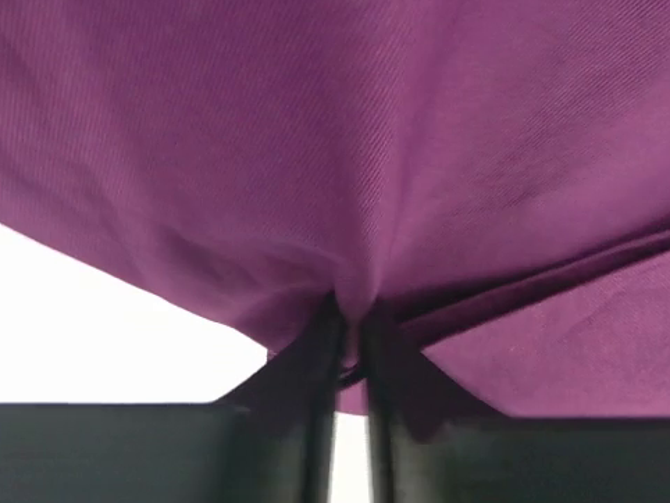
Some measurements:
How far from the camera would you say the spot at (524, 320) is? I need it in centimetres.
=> 14.7 cm
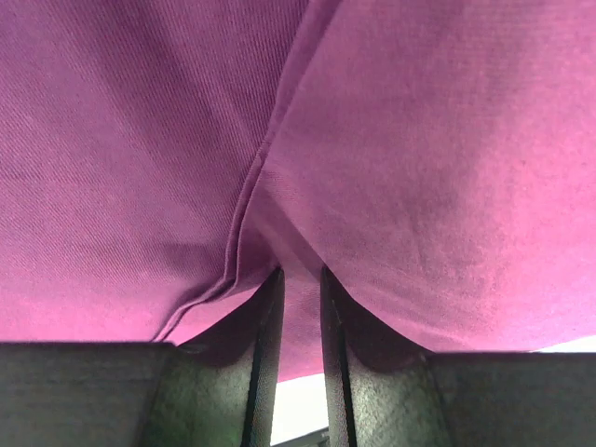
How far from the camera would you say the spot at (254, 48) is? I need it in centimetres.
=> 8.1 cm
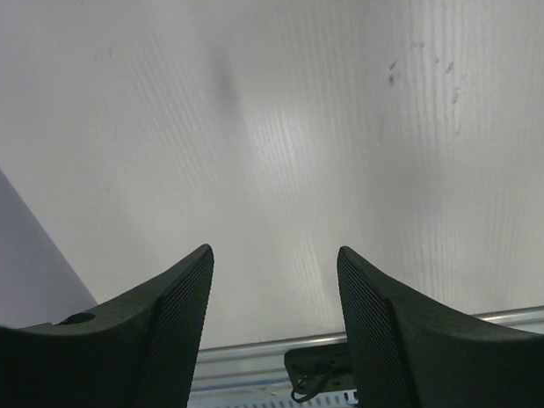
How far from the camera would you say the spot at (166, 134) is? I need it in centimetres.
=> 23.7 cm
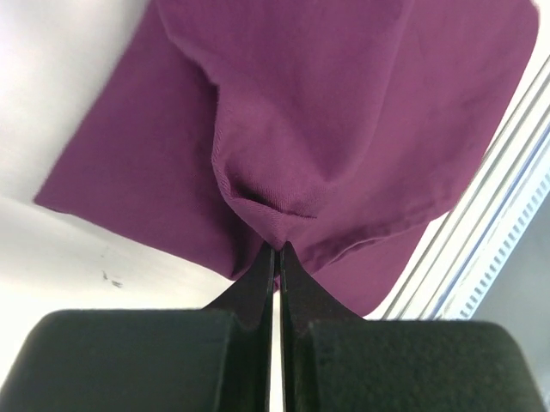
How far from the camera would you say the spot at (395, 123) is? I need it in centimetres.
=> 23.5 cm
